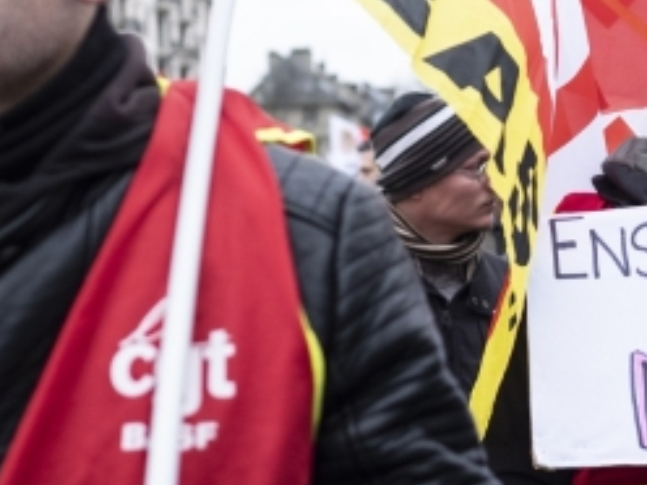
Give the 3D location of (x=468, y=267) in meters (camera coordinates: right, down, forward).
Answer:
(0.41, 0.07, 4.32)

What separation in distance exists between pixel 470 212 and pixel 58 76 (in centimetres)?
256

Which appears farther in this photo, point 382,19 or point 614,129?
point 614,129

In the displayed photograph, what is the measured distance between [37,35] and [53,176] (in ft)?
0.54

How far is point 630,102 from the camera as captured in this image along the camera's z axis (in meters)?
3.54

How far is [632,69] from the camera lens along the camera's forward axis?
3.55 meters

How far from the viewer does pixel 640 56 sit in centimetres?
354

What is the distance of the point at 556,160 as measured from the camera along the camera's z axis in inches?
124

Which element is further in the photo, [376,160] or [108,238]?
[376,160]

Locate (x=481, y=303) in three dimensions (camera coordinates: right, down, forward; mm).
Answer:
(435, 169, 4250)

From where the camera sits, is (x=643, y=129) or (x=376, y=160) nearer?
(x=643, y=129)

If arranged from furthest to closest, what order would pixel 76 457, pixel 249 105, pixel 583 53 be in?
pixel 583 53 > pixel 249 105 > pixel 76 457

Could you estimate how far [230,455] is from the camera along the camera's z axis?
64.7 inches

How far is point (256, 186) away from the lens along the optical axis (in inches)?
69.5

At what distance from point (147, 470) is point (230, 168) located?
1.29 feet

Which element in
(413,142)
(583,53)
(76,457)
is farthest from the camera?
(413,142)

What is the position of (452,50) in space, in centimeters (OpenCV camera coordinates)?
(20, -30, 238)

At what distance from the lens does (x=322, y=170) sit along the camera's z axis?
184 centimetres

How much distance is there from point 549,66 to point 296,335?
3.99 ft

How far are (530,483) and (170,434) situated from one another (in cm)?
141

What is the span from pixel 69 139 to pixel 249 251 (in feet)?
0.76

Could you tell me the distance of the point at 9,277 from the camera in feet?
5.54

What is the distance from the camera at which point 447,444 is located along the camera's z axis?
1.75 metres
